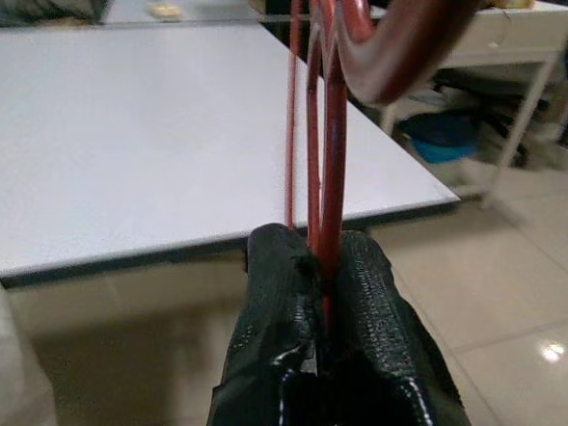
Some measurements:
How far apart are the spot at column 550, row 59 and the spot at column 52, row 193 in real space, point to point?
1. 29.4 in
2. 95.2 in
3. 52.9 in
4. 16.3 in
3
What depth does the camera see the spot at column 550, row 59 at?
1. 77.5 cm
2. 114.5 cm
2
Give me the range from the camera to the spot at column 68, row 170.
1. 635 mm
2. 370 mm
2
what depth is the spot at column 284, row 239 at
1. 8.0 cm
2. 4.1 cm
1
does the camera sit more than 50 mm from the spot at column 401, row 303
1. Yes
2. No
1
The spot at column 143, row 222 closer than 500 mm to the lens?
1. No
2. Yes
2
